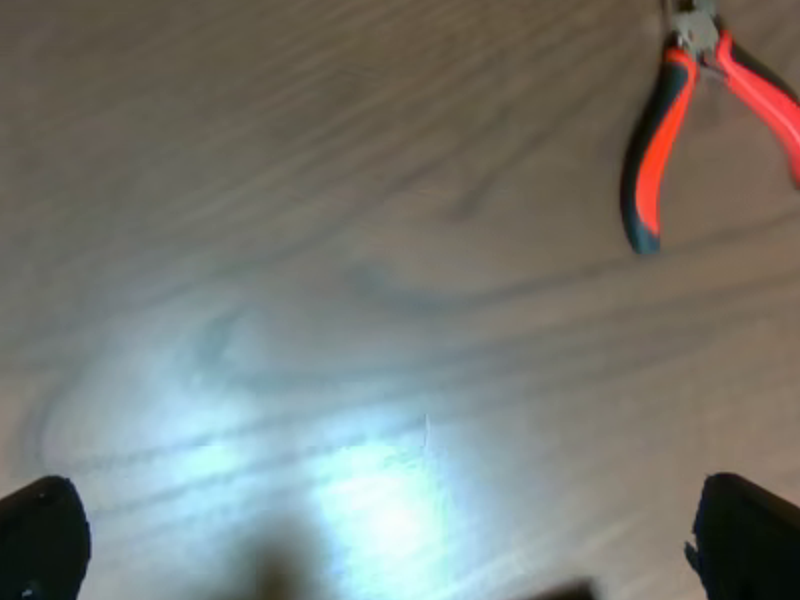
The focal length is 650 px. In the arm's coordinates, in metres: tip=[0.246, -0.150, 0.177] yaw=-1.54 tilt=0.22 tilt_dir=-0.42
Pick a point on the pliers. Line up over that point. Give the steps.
Pliers: pixel (701, 47)
Spot straight below the gripper: (337, 271)
Gap right in the image ≈ 0.144 m
Gap up in the image ≈ 0.092 m
Image right, in the arm's axes = (cos(yaw), sin(yaw)) = (cos(-1.54), sin(-1.54)) = (0.031, -1.000)
Image up, in the arm's axes = (-sin(yaw), cos(yaw)) = (1.000, 0.031)
Move = gap right × image right + gap up × image up = 0.144 × (0.031, -1.000) + 0.092 × (1.000, 0.031) = (0.096, -0.141) m
Goal = tip + move = (0.246, -0.150) + (0.096, -0.141) = (0.342, -0.291) m
Length of the move = √(0.096² + (-0.141)²) = 0.171 m
Lined up already (within 0.02 m)? 0.171 ≥ 0.02, so no
